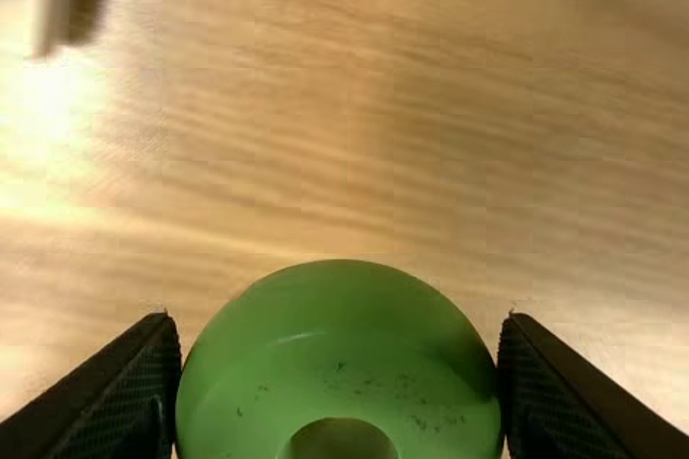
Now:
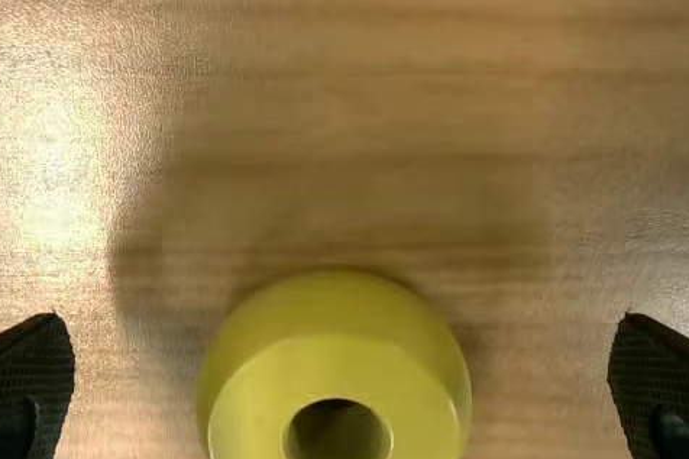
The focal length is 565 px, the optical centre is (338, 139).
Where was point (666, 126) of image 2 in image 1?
out of view
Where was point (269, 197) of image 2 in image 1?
out of view
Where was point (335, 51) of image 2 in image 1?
out of view
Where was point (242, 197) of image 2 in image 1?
out of view
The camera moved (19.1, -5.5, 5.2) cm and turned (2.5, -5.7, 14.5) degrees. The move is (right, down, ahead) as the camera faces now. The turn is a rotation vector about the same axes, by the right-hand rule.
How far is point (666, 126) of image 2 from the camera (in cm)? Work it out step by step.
In image 1: out of view, so can't triangulate
Depth by eye ≈ 10.0 cm
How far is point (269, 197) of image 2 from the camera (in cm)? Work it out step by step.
In image 1: out of view, so can't triangulate
Depth by eye ≈ 10.3 cm
